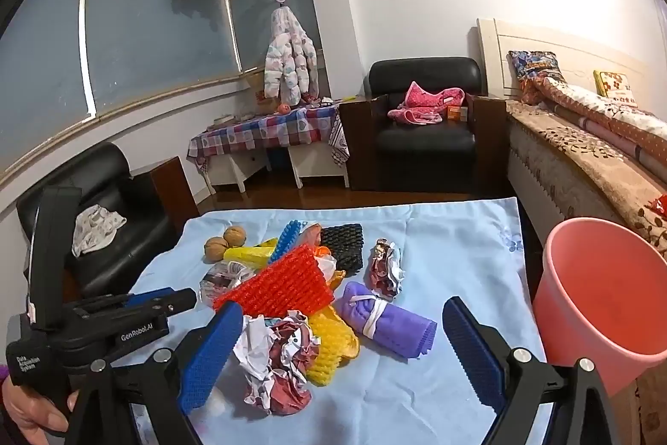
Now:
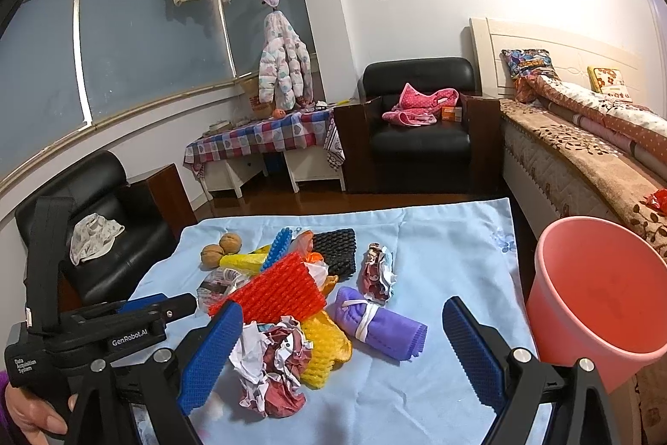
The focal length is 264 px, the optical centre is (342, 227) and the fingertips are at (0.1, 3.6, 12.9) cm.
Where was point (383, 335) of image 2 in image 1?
[391, 332]
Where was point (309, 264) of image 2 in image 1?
[317, 258]
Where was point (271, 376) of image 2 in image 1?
[276, 373]
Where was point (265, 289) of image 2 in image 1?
[273, 282]
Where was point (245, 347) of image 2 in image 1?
[251, 342]
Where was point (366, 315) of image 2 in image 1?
[375, 311]
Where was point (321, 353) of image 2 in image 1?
[328, 349]
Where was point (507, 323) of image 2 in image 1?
[515, 322]
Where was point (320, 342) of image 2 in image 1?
[327, 337]
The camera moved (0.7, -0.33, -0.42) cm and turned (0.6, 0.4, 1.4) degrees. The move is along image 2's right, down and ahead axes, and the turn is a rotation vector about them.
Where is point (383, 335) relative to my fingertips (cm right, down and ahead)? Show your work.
Match in image 1: (391, 332)
Lens distortion: small
With the camera's turn undone = (391, 332) rotated by (-0.6, -0.4, -1.4) degrees = (392, 334)
Parallax in x = 392 - 383 = 9 px, too small to triangulate
Estimated depth ≈ 20.2 cm
Right of the camera ≈ 3.3 cm
Down from the camera ≈ 8.8 cm
From the fingertips = (right, down, depth) - fingertips = (3.3, 8.8, 20.2) - (0.1, 3.6, 12.9) = (3.2, 5.2, 7.3) cm
Would closing now pinch that exact spot? no
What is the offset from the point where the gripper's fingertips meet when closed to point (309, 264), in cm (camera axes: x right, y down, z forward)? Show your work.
Match in image 1: (317, 258)
Lens distortion: small
With the camera's turn undone = (317, 258) rotated by (-0.6, -0.4, -1.4) degrees = (316, 261)
Parallax in x = 316 - 309 = 7 px, too small to triangulate
Estimated depth ≈ 24.8 cm
Right of the camera = (x - centre x) * depth / focal length = (309 - 342) * 24.8 / 264 = -3.1 cm
Down from the camera = (y - centre y) * depth / focal length = (264 - 227) * 24.8 / 264 = 3.5 cm
From the fingertips = (right, down, depth) - fingertips = (-3.1, 3.5, 24.8) - (0.1, 3.6, 12.9) = (-3.2, -0.1, 11.9) cm
Would closing now pinch that exact spot? no
